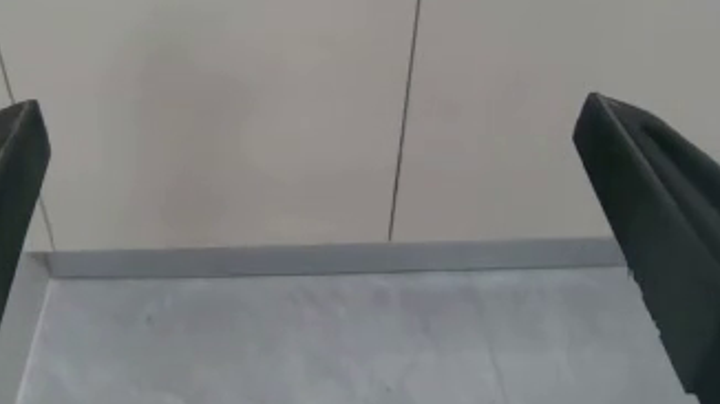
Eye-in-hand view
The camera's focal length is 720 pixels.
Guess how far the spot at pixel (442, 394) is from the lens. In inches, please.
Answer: About 34.3 inches.
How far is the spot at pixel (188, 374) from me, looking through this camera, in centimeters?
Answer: About 85.6 centimeters.
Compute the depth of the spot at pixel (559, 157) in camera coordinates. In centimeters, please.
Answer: About 84.2 centimeters.
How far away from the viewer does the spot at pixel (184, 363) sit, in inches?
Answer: About 34.1 inches.
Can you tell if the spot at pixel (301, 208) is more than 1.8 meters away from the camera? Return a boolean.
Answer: False
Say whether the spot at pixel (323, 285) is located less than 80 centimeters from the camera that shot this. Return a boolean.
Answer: False
